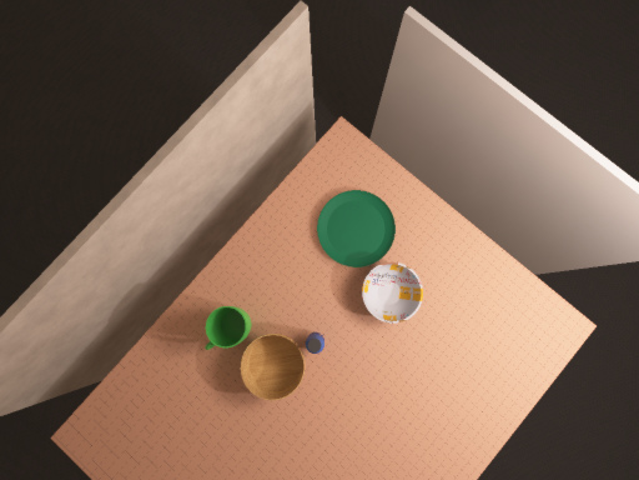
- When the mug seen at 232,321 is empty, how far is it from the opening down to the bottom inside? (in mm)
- 111 mm
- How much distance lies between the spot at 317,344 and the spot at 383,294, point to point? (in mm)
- 233 mm
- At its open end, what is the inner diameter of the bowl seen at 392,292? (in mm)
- 137 mm
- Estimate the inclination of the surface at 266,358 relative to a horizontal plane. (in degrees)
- 0°
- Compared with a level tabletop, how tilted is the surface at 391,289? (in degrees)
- 1°
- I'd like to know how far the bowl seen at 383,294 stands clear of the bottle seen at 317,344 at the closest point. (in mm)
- 127 mm
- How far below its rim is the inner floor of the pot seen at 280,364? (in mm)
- 68 mm
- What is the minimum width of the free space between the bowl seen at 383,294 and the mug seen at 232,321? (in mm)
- 277 mm
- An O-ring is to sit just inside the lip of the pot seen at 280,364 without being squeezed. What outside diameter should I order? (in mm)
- 146 mm
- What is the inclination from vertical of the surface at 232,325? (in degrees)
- 90°
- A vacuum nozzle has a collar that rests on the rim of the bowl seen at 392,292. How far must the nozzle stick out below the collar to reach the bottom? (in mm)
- 59 mm
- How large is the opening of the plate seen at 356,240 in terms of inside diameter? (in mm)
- 198 mm
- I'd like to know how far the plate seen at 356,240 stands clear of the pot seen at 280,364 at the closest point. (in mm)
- 220 mm
